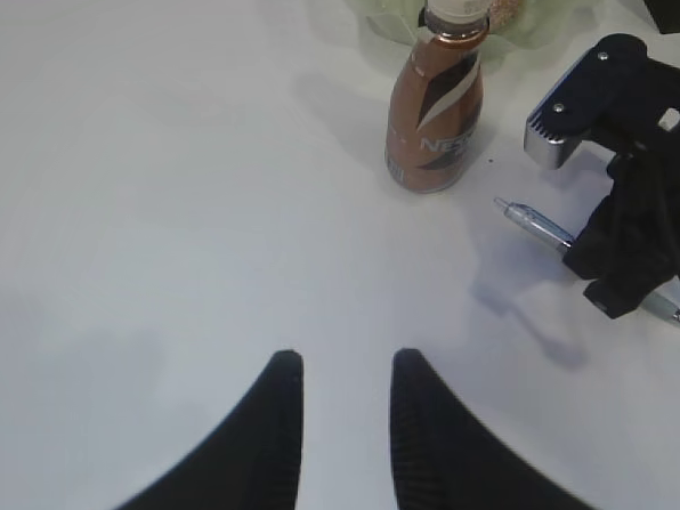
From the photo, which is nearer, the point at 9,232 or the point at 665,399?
the point at 665,399

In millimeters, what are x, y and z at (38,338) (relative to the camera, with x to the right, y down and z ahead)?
(-197, 54, 370)

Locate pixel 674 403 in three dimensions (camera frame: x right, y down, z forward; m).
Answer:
(0.203, 0.090, 0.347)

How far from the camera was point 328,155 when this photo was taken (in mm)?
428

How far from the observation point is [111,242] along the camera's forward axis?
0.399m

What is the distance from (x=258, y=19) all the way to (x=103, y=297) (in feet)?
0.896

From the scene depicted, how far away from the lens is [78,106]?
0.452m

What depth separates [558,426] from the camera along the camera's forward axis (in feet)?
1.124

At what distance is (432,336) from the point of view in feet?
1.204

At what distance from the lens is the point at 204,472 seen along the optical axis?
0.246 ft

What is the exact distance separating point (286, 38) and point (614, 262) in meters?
0.330

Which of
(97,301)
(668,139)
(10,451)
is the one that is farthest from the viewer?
(97,301)

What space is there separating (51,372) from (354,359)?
193 millimetres

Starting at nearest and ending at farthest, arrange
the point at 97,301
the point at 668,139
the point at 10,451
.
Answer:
the point at 668,139 < the point at 10,451 < the point at 97,301

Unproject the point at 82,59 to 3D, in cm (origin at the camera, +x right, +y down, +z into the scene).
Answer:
(-21.7, -16.4, 47.2)

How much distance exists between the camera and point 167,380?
1.174ft

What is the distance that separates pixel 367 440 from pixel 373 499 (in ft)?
0.103

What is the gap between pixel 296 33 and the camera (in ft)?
1.582

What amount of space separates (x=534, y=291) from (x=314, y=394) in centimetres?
16.1

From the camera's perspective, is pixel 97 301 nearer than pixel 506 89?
Yes

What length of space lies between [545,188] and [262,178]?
0.209m

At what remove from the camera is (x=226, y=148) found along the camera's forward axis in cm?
43.3

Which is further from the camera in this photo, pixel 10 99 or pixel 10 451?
pixel 10 99
